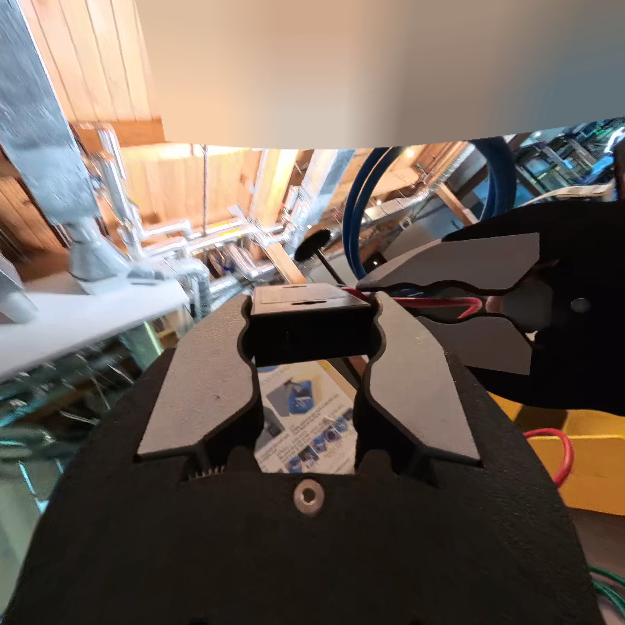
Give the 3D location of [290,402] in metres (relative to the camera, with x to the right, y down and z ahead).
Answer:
(-0.045, 0.183, 0.532)

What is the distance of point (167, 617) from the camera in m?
0.04

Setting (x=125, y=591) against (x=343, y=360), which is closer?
(x=125, y=591)

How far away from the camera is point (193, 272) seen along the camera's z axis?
2.90 meters

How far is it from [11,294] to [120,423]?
9.864ft

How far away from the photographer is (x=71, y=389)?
11.769 feet

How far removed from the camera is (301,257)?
7.804 feet

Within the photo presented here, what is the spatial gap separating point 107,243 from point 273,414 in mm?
2569

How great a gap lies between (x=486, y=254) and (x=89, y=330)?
3175 millimetres

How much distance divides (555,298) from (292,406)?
47.6 centimetres

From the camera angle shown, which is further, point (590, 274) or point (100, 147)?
point (100, 147)

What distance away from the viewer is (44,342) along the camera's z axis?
7.503 ft

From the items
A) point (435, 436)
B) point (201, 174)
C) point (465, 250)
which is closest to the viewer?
point (435, 436)

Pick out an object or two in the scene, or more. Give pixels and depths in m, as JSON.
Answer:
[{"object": "black switch", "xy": [309, 316], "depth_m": 0.108}]

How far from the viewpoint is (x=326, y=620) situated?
37mm

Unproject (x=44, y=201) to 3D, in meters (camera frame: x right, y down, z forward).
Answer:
(-1.682, -0.696, 1.645)

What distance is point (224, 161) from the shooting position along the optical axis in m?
2.97

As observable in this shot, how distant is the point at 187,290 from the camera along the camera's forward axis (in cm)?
347.6
